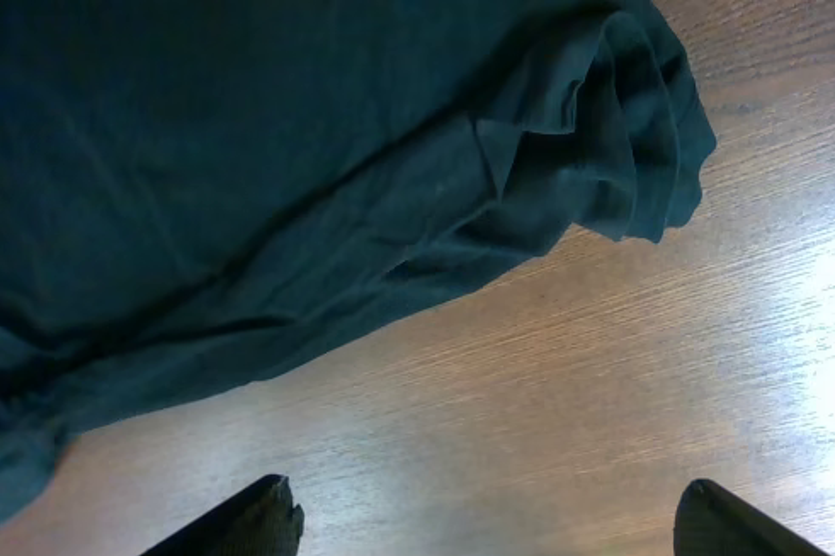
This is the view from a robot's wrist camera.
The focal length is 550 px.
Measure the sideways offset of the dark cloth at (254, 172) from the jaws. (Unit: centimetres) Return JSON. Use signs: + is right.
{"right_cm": -12.8}
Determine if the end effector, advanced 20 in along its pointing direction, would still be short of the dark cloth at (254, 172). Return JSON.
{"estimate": false}
